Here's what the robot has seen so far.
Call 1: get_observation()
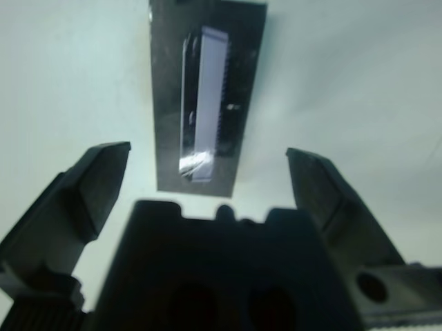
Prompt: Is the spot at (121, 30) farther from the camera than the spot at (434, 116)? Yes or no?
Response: no

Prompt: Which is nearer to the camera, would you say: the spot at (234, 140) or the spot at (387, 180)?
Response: the spot at (234, 140)

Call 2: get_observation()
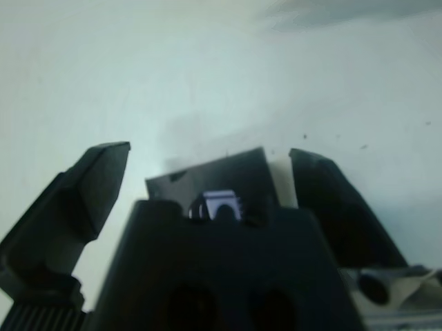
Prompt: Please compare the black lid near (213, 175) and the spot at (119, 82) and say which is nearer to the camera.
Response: the black lid near (213, 175)

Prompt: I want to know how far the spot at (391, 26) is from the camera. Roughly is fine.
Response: 131 mm

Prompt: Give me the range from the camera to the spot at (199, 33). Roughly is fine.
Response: 163 mm

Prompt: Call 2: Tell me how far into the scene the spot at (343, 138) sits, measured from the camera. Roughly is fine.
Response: 125 mm

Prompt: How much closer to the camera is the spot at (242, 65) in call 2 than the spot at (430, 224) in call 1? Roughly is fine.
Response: 62 mm

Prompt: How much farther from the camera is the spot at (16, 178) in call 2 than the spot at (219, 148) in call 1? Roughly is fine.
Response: 51 mm

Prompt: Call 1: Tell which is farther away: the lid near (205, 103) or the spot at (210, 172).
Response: the spot at (210, 172)

